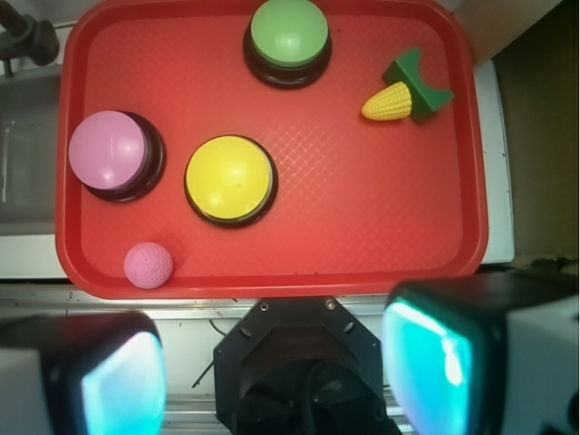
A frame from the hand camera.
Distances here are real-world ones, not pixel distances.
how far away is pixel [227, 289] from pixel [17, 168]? 10.8 inches
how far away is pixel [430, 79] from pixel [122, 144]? 12.3 inches
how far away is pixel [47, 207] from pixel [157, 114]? 6.1 inches
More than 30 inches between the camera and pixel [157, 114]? no
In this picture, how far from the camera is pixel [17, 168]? 12.2 inches
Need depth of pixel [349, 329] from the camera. 10.5 inches
